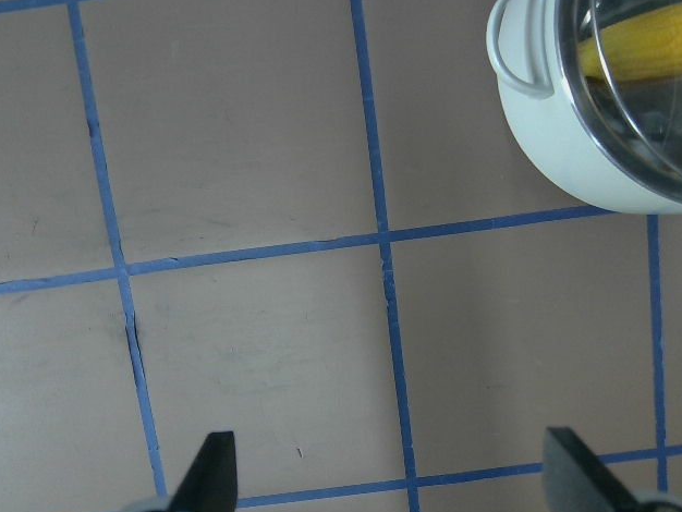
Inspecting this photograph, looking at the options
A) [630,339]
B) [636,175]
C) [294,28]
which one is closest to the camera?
[636,175]

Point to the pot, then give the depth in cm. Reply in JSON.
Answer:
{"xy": [572, 148], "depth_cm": 33.6}

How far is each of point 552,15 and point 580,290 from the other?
9.90 inches

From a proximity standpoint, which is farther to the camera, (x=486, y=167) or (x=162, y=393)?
(x=162, y=393)

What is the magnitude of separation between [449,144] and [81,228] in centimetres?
33.7

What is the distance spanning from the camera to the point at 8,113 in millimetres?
444

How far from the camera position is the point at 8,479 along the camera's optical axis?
1.606 ft

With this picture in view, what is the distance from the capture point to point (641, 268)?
45.2cm

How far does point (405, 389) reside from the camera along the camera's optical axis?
18.53 inches

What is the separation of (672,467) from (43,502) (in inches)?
24.04

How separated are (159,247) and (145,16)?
0.651ft

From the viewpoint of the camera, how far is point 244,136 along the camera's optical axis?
17.44 inches

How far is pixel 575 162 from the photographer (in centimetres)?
34.7

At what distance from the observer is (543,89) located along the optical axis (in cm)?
31.7

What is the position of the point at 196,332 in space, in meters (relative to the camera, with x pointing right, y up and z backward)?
(-0.133, -0.071, -0.467)

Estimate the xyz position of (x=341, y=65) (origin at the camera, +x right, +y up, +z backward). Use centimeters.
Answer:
(0.0, 16.4, -43.4)

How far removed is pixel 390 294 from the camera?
18.08 inches
